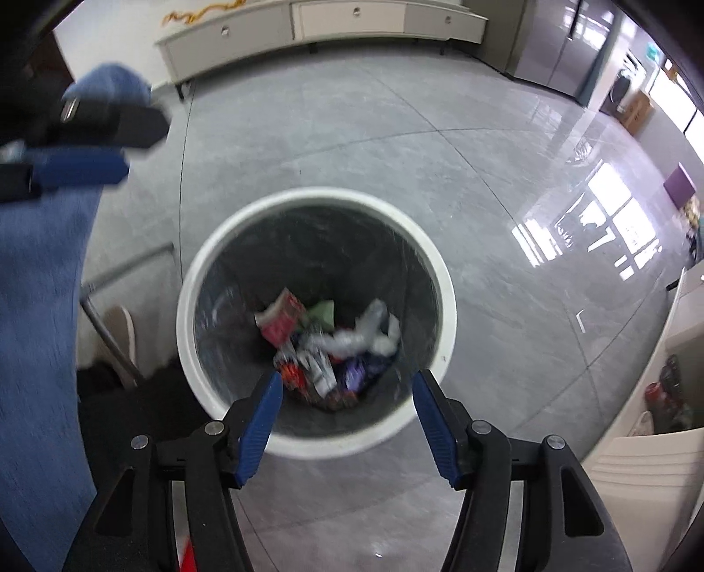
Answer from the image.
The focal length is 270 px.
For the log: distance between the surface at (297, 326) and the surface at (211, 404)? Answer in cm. 20.1cm
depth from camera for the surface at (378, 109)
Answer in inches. 28.7in
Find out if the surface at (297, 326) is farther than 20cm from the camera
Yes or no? yes
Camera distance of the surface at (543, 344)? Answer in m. 0.465m
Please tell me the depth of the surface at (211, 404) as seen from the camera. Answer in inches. 7.3in
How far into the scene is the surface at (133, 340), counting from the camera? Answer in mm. 448mm
